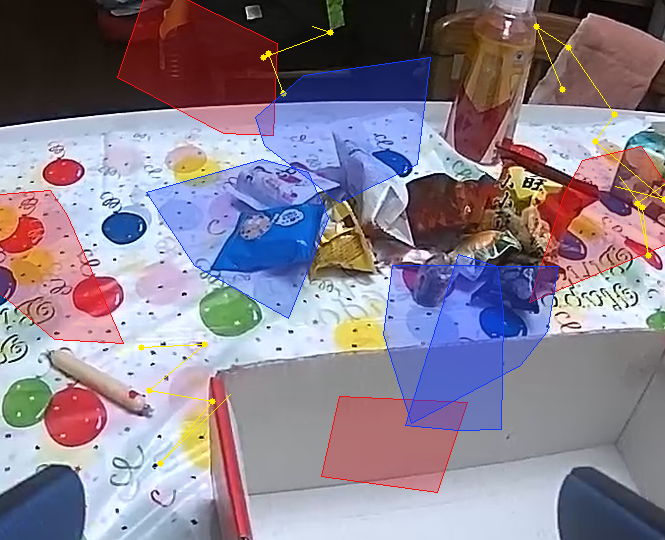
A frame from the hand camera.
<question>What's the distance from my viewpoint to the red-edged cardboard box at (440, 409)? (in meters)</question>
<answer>0.419</answer>
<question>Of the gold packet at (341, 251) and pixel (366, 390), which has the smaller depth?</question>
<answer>pixel (366, 390)</answer>
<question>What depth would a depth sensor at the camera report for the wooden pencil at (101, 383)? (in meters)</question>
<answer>0.473</answer>
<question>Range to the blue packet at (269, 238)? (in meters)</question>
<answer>0.578</answer>
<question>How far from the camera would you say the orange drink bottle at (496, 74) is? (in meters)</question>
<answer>0.706</answer>
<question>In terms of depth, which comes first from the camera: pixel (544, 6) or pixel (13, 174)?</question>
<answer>pixel (13, 174)</answer>
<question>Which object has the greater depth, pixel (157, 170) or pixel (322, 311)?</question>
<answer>pixel (157, 170)</answer>
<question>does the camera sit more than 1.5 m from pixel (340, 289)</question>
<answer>No.</answer>
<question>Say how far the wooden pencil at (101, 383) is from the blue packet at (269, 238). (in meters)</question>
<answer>0.180</answer>
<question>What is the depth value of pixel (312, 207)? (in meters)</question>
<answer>0.598</answer>
